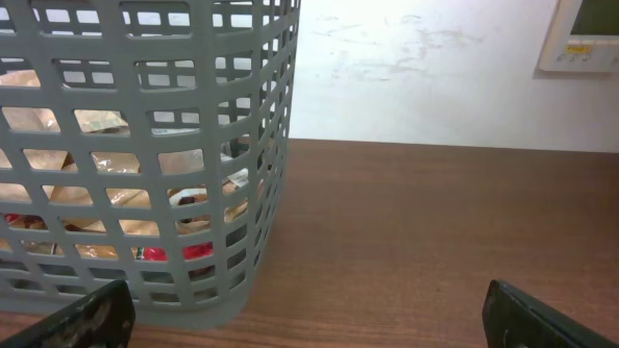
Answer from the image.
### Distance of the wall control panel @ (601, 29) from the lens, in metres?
About 0.496 m.

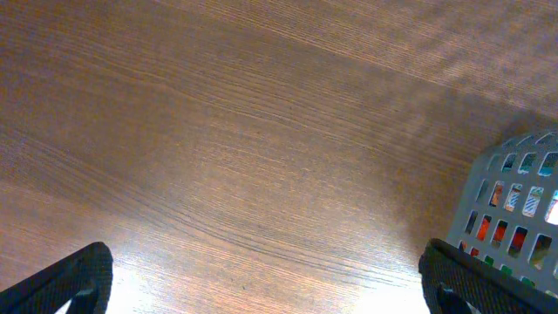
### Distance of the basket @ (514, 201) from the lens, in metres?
About 0.266 m.

